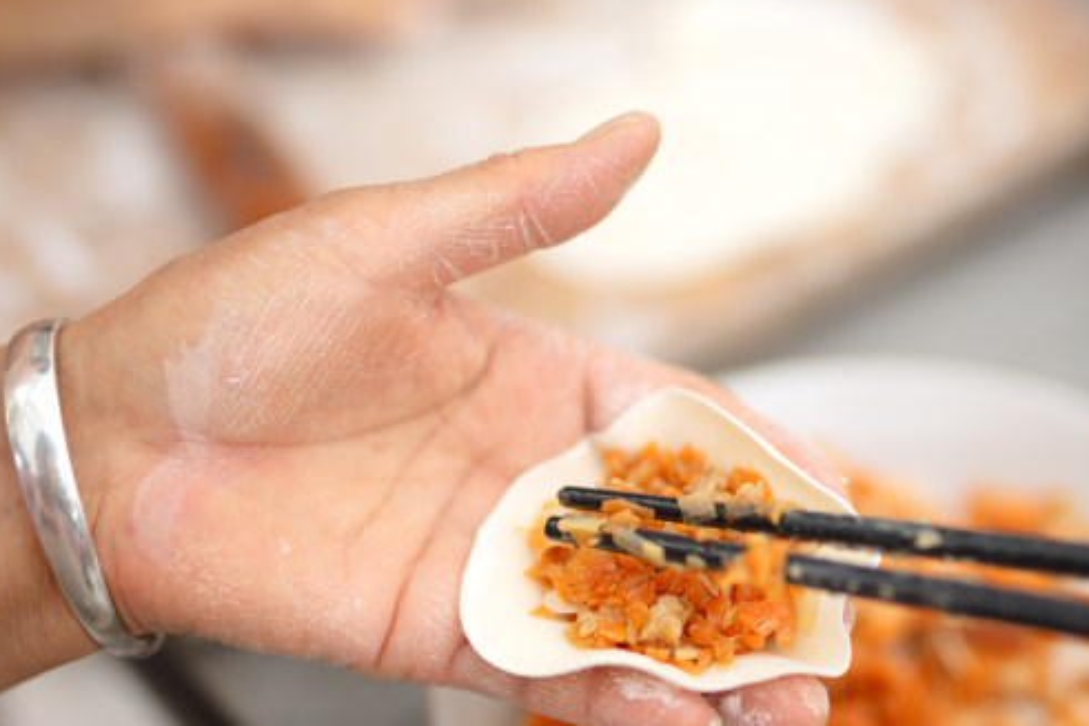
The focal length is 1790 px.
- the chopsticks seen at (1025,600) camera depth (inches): 12.0
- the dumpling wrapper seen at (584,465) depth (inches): 14.9
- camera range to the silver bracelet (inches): 14.0
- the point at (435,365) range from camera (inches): 15.0
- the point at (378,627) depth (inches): 14.1
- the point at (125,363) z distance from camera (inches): 14.2
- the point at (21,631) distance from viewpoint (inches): 14.6
